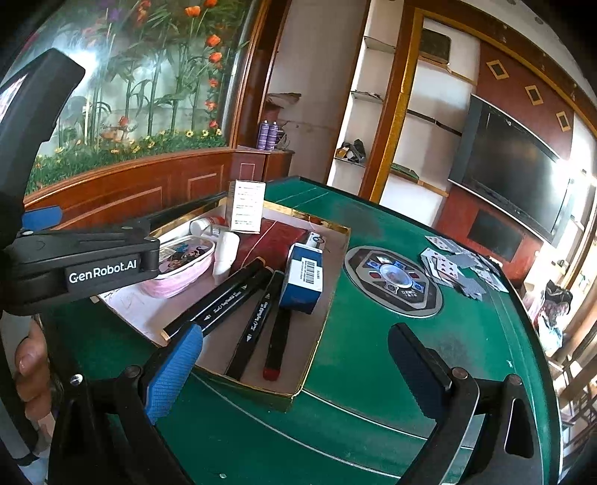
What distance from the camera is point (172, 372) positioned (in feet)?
0.23

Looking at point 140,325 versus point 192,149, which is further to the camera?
point 192,149

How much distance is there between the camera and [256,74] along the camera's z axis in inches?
49.68

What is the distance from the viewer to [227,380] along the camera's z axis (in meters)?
0.14

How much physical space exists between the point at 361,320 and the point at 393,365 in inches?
2.79

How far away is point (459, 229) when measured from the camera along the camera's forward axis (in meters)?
1.42

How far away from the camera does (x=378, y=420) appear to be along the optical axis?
0.505 feet

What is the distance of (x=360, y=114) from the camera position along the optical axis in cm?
138.2

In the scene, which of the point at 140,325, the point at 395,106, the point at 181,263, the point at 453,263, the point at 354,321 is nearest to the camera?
the point at 140,325

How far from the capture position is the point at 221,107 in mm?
1159

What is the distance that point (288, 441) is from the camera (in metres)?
0.13

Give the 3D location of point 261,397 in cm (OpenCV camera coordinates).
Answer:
(-2.5, 10.2, 14.3)

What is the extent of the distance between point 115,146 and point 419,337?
1175mm

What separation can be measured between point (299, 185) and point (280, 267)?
1.653ft

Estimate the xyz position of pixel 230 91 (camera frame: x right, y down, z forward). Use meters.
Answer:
(-0.409, -1.055, 1.132)

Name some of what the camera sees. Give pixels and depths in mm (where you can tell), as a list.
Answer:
- green felt desk (373, 358): 215 mm
- dark wall screen (511, 164)
- blue-and-white box (304, 278): 220 mm

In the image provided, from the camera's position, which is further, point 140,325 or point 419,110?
point 419,110

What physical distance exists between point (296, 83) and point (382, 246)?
5.753 feet
